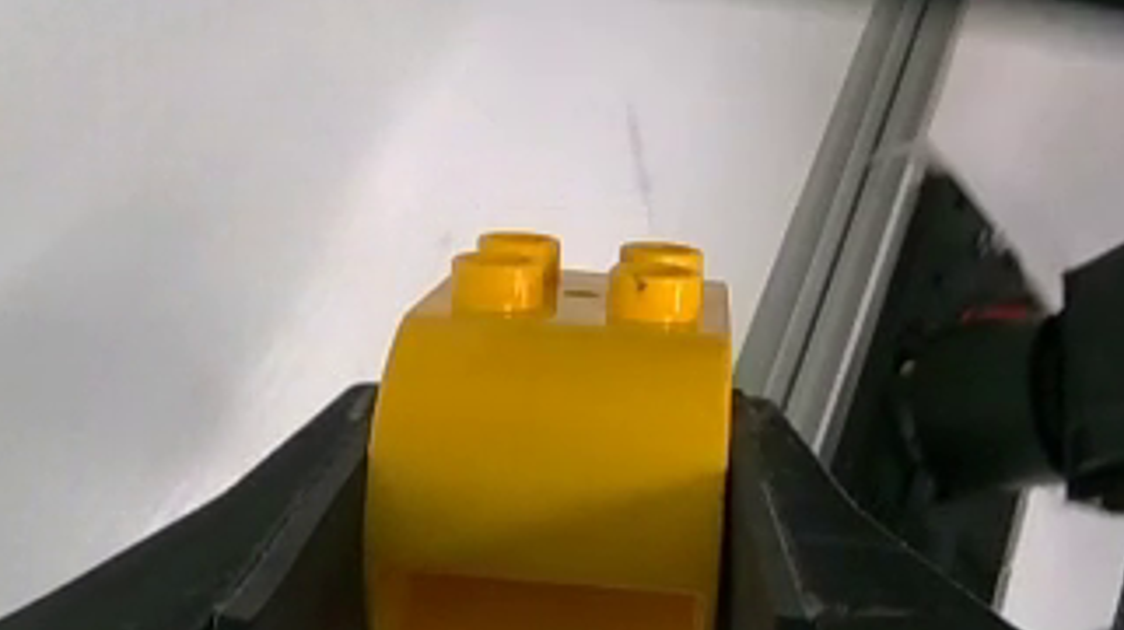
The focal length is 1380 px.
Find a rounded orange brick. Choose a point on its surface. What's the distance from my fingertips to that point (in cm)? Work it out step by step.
Where the fingertips would meet: pixel (535, 429), depth ≈ 14.9 cm
Rounded orange brick: pixel (551, 509), depth ≈ 12.3 cm
Ahead = object depth − fingertip depth = 12.3 − 14.9 = -2.6 cm
Right of the fingertips ≈ 0.2 cm
Down from the fingertips ≈ 0.4 cm
Distance = √(ahead² + right² + down²) = √((-2.6)² + 0.2² + 0.4²) = 2.6 cm
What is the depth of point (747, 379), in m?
0.474
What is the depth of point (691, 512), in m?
0.124
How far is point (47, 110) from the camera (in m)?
0.314
